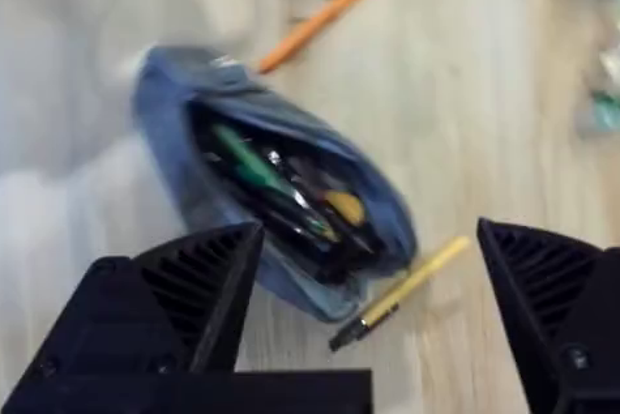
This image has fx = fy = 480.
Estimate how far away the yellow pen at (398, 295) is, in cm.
39.8
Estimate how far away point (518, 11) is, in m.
0.43
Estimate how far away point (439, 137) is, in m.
0.41
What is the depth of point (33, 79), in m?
0.34
